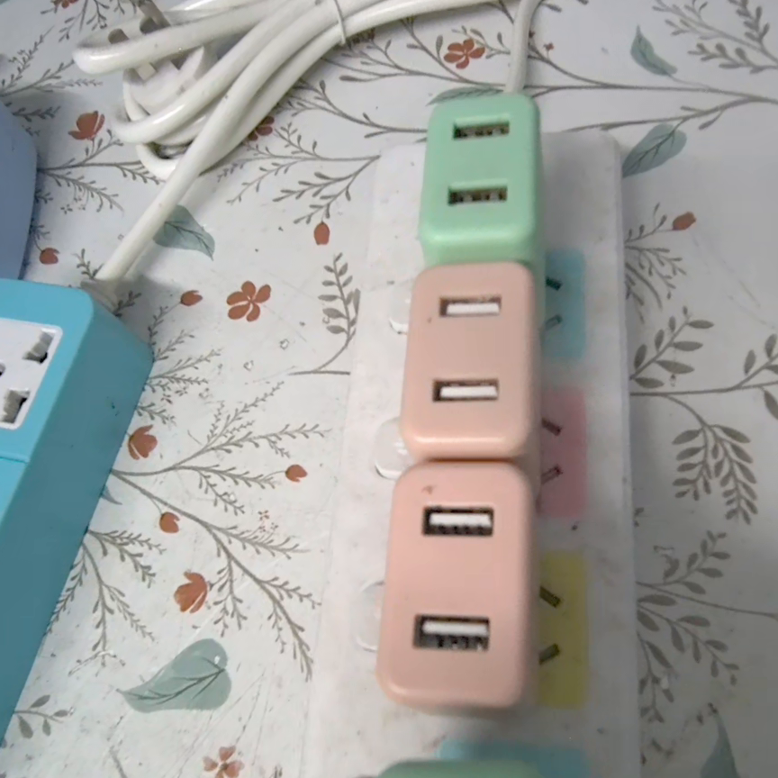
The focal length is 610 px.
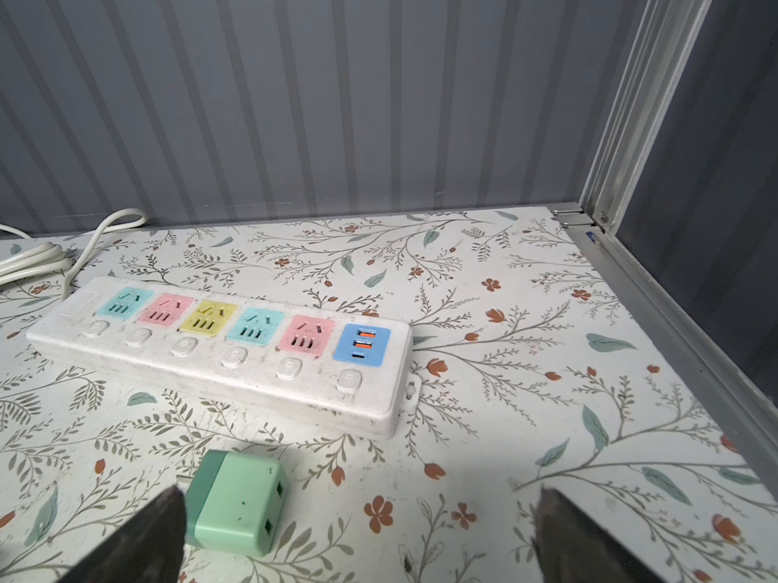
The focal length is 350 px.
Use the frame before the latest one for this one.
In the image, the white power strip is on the right.
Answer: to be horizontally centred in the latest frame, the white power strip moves right.
